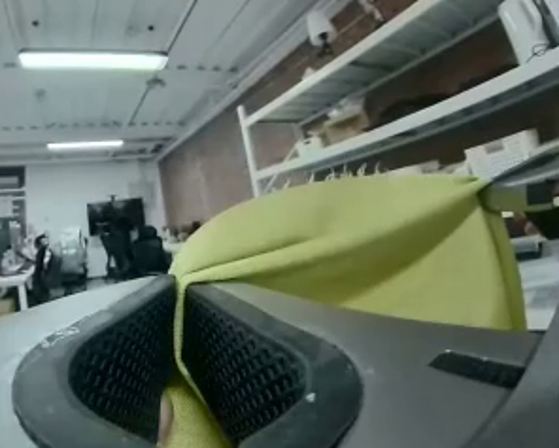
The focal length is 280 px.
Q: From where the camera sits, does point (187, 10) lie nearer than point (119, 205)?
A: Yes.
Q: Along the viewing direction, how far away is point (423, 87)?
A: 166 cm.
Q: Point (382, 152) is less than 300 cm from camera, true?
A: Yes.
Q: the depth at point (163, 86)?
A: 227 cm.
